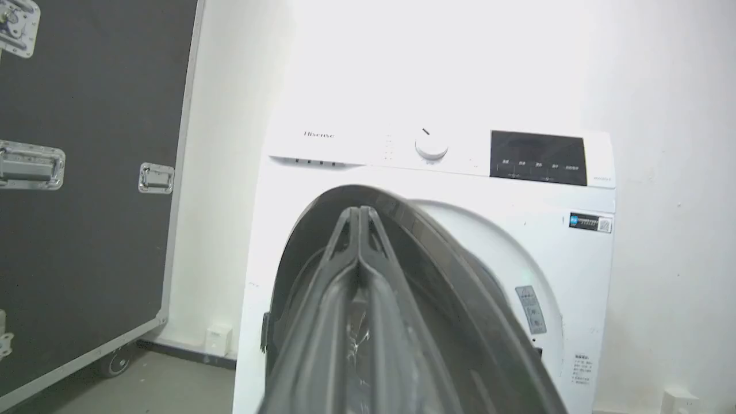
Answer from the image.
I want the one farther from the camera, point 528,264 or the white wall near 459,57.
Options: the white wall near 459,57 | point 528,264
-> the white wall near 459,57
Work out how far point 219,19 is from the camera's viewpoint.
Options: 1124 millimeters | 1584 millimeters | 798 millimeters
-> 1124 millimeters
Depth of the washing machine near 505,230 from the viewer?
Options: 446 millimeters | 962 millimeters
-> 446 millimeters
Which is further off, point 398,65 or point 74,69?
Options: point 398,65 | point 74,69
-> point 398,65
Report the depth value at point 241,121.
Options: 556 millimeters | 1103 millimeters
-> 1103 millimeters
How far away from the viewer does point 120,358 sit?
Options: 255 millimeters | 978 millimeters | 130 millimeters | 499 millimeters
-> 978 millimeters
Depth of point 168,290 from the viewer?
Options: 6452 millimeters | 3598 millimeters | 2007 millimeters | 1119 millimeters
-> 1119 millimeters
